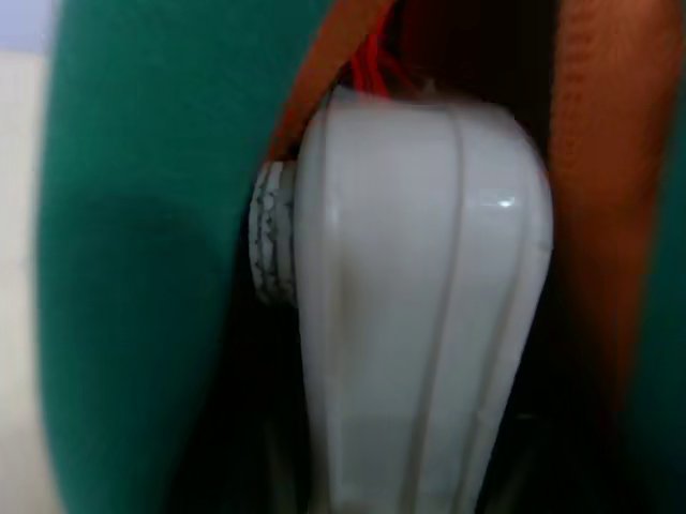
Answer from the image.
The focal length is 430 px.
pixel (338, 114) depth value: 0.06 m.
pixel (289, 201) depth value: 0.06 m.
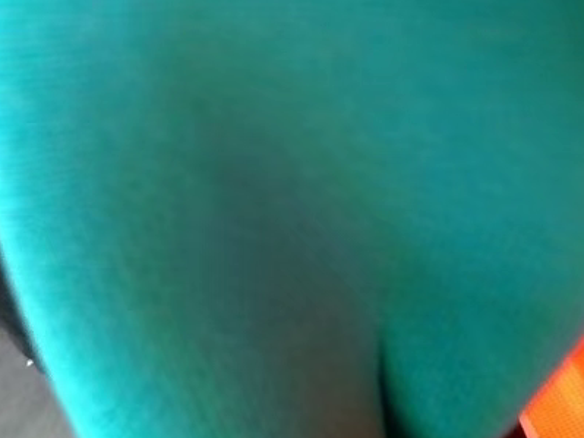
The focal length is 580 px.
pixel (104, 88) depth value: 0.05 m.
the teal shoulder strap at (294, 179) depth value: 0.05 m.
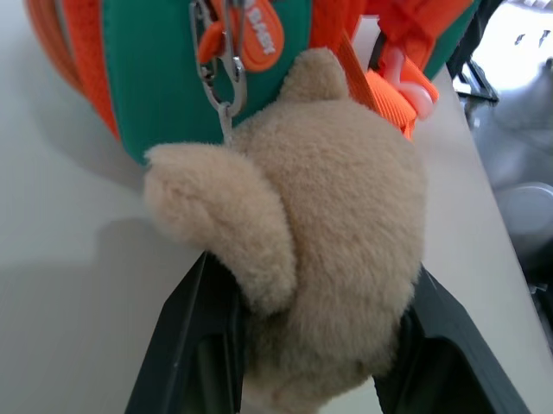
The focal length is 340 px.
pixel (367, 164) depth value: 0.07 m.
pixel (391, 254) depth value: 0.06 m.
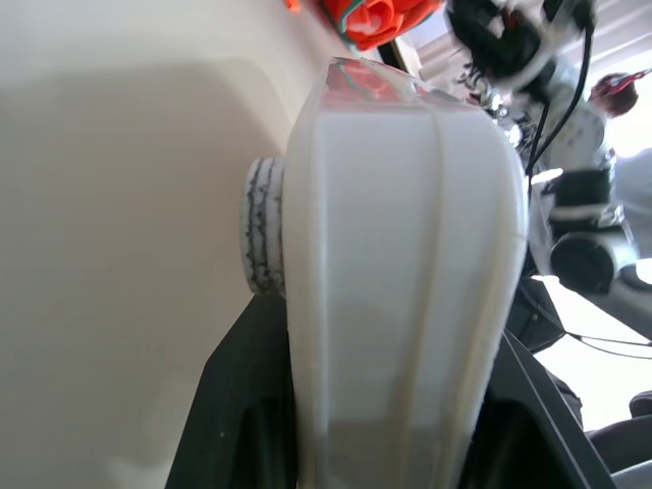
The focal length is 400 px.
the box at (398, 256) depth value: 0.05 m.
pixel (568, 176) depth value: 0.37 m.
